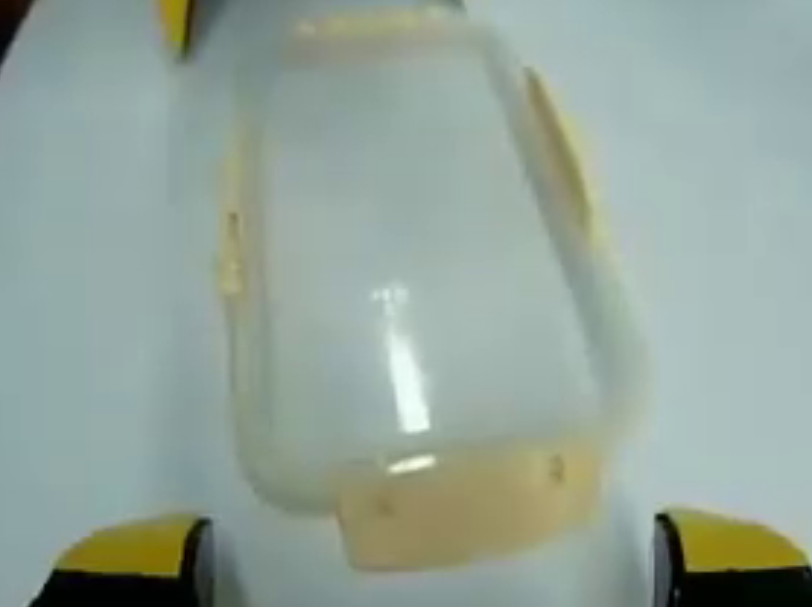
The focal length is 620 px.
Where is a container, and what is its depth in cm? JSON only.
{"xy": [433, 342], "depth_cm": 17.0}
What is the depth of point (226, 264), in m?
0.182
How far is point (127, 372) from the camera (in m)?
0.160
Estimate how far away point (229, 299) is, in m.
0.176
